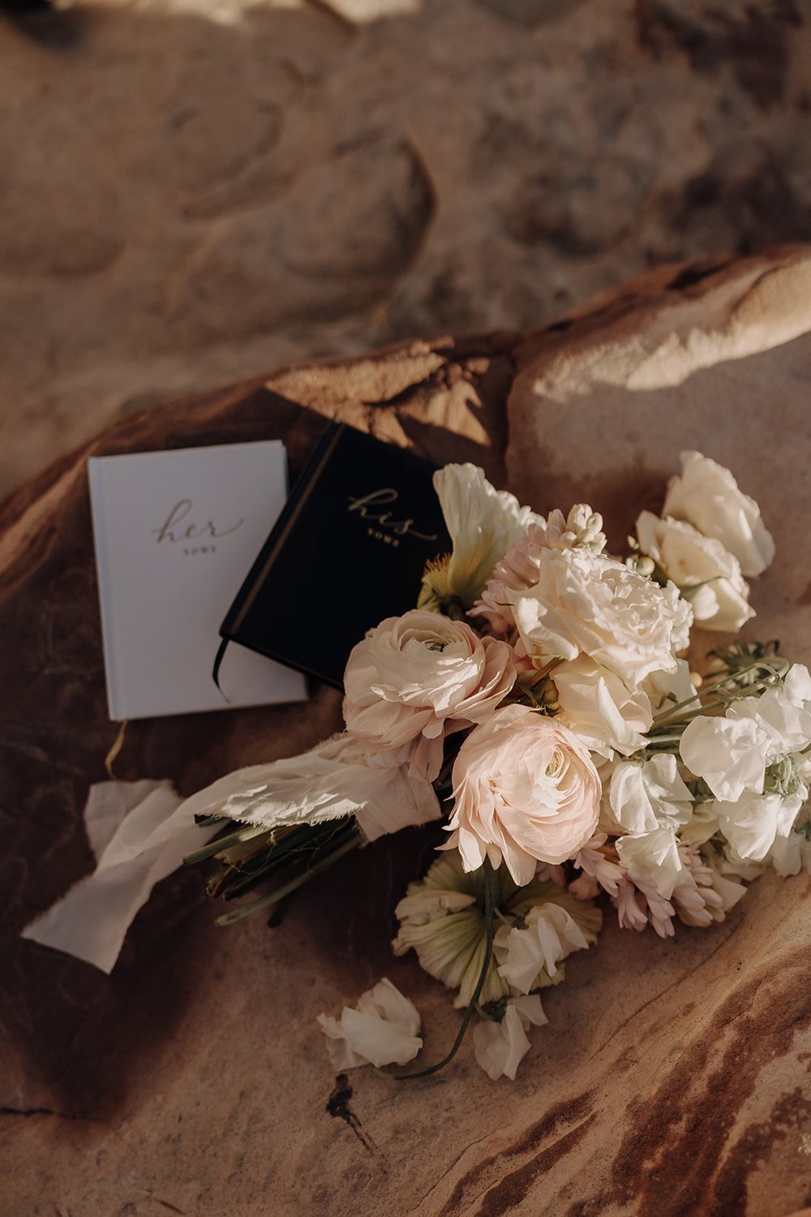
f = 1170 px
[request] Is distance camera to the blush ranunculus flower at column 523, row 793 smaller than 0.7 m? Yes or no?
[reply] Yes
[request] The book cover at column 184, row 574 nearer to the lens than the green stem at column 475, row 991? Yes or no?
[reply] No
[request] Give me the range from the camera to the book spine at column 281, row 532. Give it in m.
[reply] 0.650
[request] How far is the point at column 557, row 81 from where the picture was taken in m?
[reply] 0.930
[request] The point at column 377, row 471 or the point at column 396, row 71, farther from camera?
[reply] point at column 396, row 71
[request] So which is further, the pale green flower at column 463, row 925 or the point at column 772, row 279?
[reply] point at column 772, row 279
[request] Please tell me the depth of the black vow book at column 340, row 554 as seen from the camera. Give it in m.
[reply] 0.649
